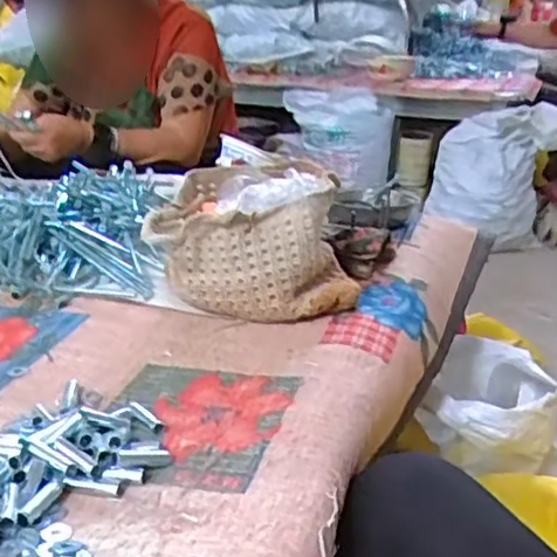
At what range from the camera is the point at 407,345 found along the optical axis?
2.421 feet

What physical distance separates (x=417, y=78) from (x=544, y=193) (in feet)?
2.025

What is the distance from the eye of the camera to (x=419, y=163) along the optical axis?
2.622 metres

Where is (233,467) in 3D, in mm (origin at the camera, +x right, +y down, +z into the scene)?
(-33, 140, 517)

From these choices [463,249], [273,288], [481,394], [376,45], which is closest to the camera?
[273,288]

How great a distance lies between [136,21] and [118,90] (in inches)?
6.43

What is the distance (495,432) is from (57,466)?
1.859ft

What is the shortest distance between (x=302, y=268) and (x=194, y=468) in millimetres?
262

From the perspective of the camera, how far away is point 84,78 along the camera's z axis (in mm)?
1381

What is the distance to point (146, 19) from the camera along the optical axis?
127.1cm

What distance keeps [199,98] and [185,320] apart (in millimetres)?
747

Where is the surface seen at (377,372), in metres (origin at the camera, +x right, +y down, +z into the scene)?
(0.092, 0.088, 0.662)

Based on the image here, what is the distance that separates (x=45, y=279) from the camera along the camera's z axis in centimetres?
83.2

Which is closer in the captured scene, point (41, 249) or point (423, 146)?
point (41, 249)

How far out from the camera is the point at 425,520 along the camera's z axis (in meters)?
0.524

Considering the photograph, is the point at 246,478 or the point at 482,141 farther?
the point at 482,141

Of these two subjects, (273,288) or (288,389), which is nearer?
(288,389)

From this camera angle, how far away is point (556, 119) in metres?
2.509

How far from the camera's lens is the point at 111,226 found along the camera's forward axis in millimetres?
912

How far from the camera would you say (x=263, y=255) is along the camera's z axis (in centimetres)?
70.4

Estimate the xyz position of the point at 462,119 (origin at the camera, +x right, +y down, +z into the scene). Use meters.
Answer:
(0.651, -0.557, 2.594)

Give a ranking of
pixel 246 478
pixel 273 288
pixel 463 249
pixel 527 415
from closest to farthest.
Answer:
pixel 246 478
pixel 273 288
pixel 527 415
pixel 463 249

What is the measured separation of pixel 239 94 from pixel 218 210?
1886mm
